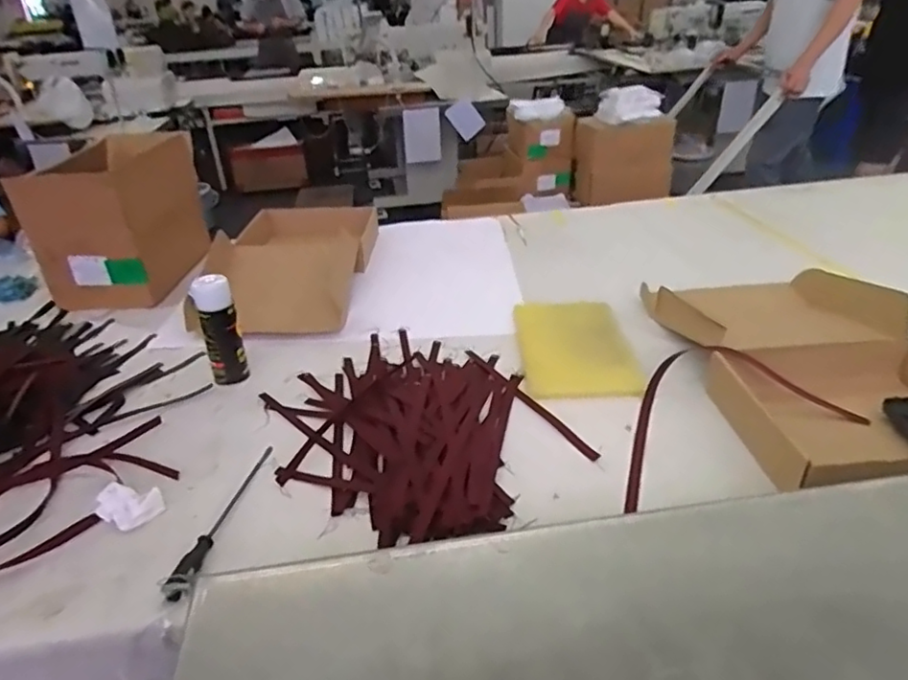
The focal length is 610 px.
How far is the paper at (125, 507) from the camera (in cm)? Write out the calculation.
Endpoints: (94, 509), (165, 509)
Physical size ≈ 9.8 cm
Size in the image = 165 - 94 = 71 px
Distance = focal length * physical size / size in the image = 610 * 9.8 / 71 = 84.2 cm
